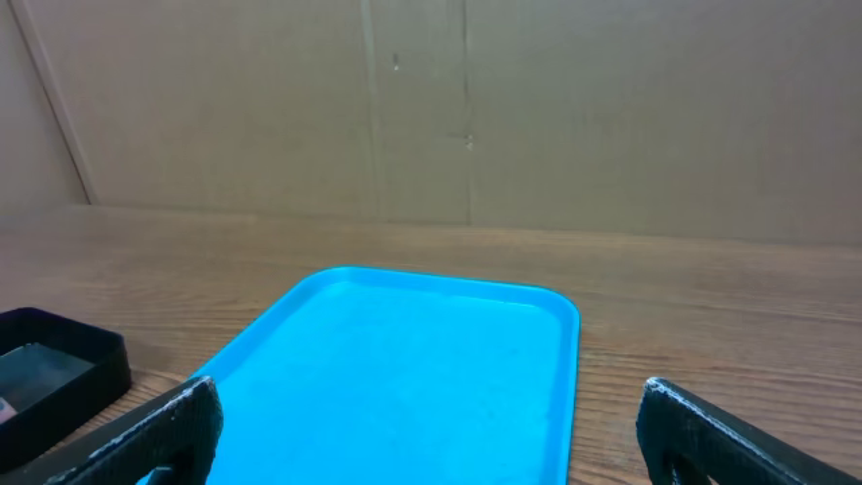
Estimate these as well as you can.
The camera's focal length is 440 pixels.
[INFO] TCP to the tray at [406, 352] along tool axis: 24.2 centimeters
